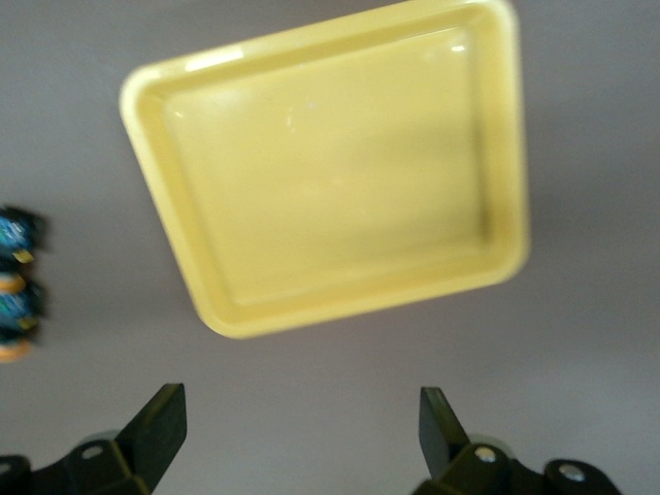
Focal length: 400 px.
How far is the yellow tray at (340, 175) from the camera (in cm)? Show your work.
True size ≈ 34.1 cm
Opposite edges: (156, 208), (523, 126)
Size in the image = √((523 − 156)² + (208 − 126)²) = 376 px
Distance from the camera = focal length × true size ÷ size in the image = 400 × 34.1 ÷ 376 = 36.3 cm
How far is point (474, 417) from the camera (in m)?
0.495
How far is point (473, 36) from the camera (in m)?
0.345
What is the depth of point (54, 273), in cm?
41.1
